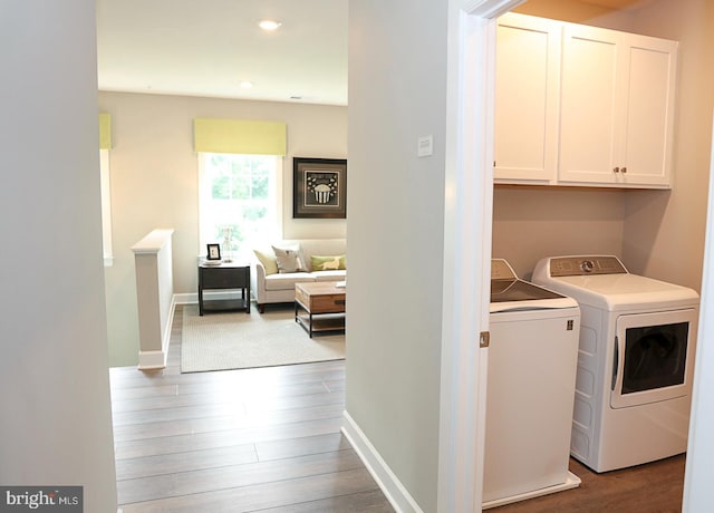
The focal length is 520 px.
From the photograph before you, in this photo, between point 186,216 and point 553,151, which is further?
point 186,216

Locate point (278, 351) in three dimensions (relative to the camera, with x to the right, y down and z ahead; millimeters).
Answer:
(-700, 849, 4633)

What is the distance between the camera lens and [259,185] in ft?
23.2

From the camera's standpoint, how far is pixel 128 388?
146 inches

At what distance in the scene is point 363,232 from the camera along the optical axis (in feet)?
8.88

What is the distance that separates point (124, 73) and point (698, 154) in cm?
512

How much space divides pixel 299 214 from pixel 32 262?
6.06m

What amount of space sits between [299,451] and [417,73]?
202 cm

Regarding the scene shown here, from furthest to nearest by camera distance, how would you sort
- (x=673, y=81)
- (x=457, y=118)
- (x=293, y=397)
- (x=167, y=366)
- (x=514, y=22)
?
(x=167, y=366) > (x=293, y=397) > (x=673, y=81) > (x=514, y=22) > (x=457, y=118)

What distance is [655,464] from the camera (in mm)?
2713

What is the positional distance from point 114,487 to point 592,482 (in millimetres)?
2183

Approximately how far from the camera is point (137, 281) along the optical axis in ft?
13.4

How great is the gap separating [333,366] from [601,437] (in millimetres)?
2205

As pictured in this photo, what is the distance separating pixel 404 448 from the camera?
7.47 ft

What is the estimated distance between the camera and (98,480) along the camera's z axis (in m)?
1.70

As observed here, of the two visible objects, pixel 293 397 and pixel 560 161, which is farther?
pixel 293 397

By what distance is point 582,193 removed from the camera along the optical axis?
10.4 feet

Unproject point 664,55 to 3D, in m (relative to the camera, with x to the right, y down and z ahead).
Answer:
(1.66, -1.09, 2.82)

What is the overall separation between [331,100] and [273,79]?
140 cm

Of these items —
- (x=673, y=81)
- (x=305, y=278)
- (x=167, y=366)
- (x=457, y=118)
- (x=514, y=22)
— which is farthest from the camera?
(x=305, y=278)

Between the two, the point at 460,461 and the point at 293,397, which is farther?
the point at 293,397

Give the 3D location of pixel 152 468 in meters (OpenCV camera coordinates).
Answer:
(-1.03, 1.07, 2.62)

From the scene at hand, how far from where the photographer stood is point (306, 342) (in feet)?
16.2
